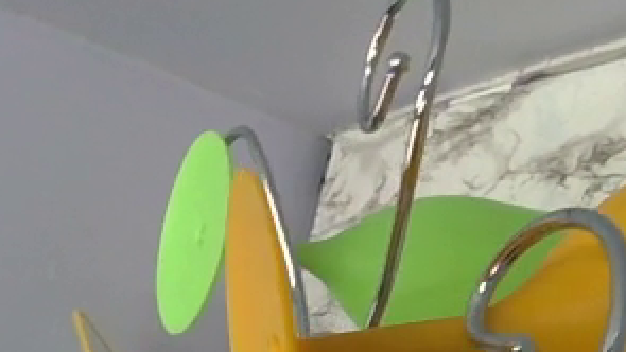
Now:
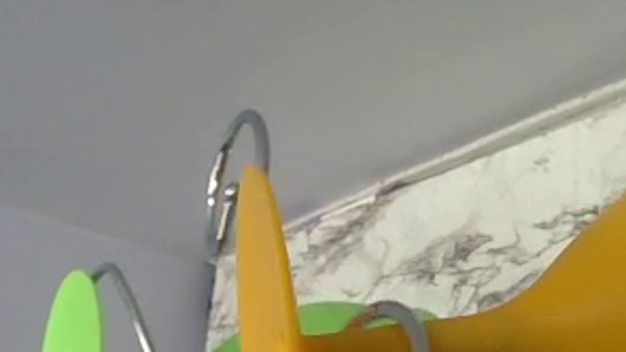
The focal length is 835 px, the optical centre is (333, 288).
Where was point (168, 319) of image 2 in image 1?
[279, 188]
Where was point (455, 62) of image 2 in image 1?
out of view
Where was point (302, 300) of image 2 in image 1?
[419, 185]
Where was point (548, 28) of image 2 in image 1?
out of view
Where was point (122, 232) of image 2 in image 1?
[242, 94]
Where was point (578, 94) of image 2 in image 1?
out of view
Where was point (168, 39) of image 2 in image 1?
out of view
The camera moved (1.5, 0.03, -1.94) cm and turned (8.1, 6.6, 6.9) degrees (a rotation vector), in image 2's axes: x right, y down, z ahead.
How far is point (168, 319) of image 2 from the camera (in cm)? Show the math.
In image 1: (279, 188)
Lens distortion: small
With the camera's turn undone = (279, 188) rotated by (-8.1, -6.6, -6.9) degrees = (177, 319)
Parallax in x = 177 - 168 = 9 px, too small to triangulate
Estimated depth: about 101.2 cm
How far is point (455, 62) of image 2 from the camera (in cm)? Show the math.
In image 1: out of view, so can't triangulate
Estimated depth: about 58.8 cm
